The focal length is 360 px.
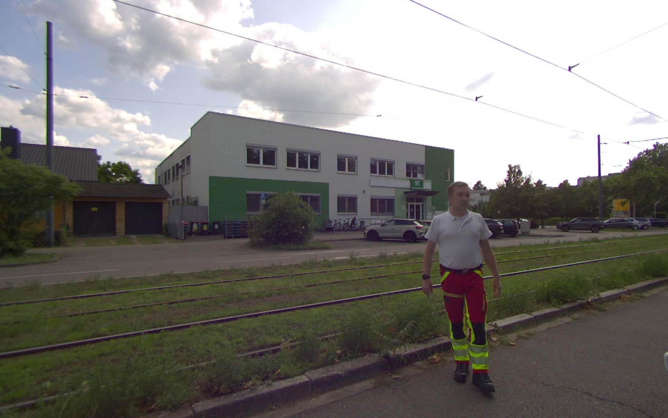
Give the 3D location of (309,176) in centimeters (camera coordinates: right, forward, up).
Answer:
(-222, 3277, 283)

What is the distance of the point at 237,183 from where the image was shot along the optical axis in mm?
29074

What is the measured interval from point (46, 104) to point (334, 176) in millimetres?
21768

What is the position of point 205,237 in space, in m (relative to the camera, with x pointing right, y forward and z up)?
(-8.40, 23.40, -1.80)

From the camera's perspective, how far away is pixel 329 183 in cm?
3400

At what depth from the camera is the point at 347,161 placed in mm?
37544

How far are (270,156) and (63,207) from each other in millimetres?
16191

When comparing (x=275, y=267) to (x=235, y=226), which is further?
(x=235, y=226)

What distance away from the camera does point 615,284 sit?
6812 mm

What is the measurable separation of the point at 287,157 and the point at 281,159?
6.77m

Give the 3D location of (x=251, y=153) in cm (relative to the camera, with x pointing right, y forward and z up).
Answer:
(-811, 3529, 529)

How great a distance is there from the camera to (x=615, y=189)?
4834cm

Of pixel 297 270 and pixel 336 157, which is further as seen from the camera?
pixel 336 157

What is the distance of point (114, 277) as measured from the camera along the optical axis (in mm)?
8073

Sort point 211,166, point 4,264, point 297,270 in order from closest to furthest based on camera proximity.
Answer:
point 297,270, point 4,264, point 211,166

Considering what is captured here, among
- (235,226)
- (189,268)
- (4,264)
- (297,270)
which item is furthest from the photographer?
(235,226)

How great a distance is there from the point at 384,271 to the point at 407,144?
32.9m

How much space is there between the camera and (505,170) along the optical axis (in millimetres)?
44995

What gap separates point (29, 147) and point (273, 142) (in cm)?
1997

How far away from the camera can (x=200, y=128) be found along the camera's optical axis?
29.3 metres

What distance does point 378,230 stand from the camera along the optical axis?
24642 millimetres

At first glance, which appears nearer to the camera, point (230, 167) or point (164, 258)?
point (164, 258)

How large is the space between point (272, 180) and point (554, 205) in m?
39.4
